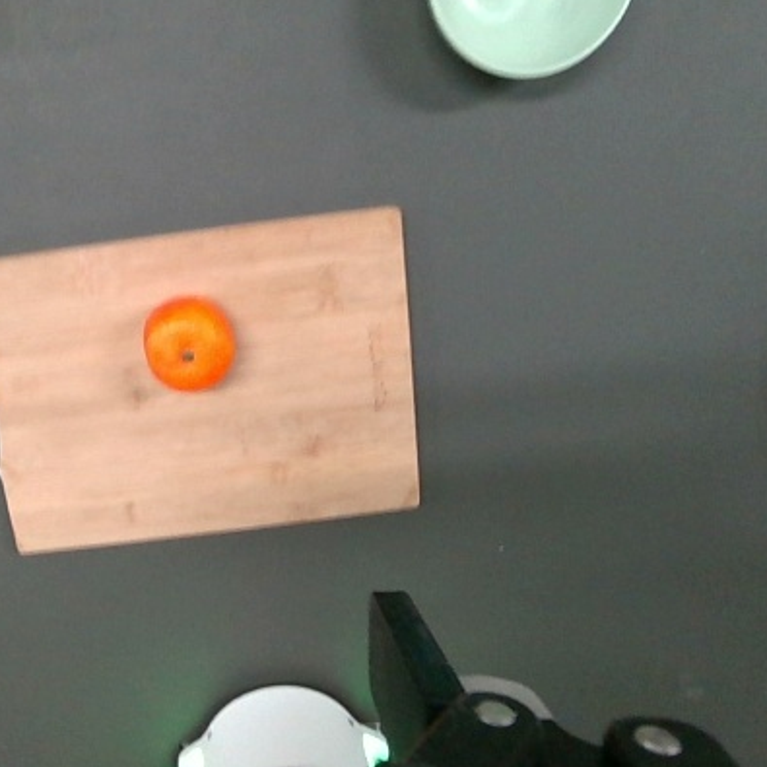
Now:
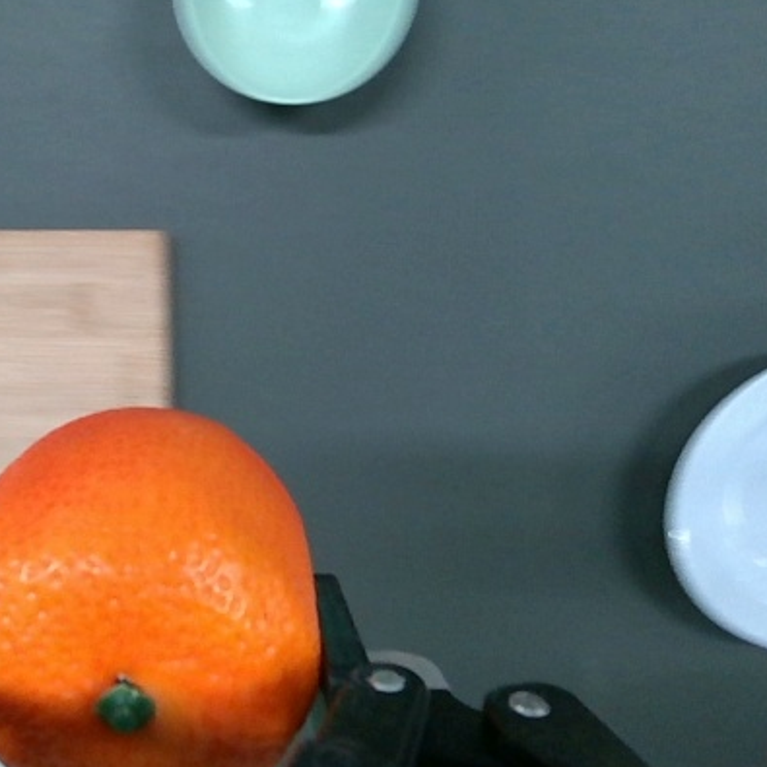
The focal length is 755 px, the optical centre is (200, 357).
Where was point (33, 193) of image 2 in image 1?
[270, 186]
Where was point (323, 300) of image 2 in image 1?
[545, 251]
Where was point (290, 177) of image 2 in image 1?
[509, 143]
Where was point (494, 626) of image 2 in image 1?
[713, 526]
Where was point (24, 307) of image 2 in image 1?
[274, 294]
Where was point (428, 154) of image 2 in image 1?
[633, 106]
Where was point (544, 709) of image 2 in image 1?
on the gripper
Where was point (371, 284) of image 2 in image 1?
[588, 231]
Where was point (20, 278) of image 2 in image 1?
[269, 267]
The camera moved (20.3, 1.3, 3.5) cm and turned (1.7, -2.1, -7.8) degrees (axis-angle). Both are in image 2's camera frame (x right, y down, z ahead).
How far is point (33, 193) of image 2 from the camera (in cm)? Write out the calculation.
Match in image 1: (270, 186)
Lens distortion: small
With the camera's turn undone = (270, 186) rotated by (-1.7, 2.1, 7.8) degrees = (318, 222)
Parallax in x = 318 - 33 = 285 px
Pixels from centre = 318 - 200 = 118 px
Depth = (focal length * move right - pixels from centre * move ahead) / parallax = (755 * 20.3 - 118 * 3.5) / 285 = (15326.5 - 413) / 285 = 14913.5 / 285 = 52.3 cm
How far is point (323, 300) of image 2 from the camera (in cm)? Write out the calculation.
Match in image 1: (545, 251)
Lens distortion: small
With the camera's turn undone = (545, 251) rotated by (-1.7, 2.1, 7.8) degrees = (588, 322)
Parallax in x = 588 - 323 = 265 px
Pixels from centre = 588 - 200 = 388 px
Depth = (focal length * move right - pixels from centre * move ahead) / parallax = (755 * 20.3 - 388 * 3.5) / 265 = (15326.5 - 1358) / 265 = 13968.5 / 265 = 52.7 cm
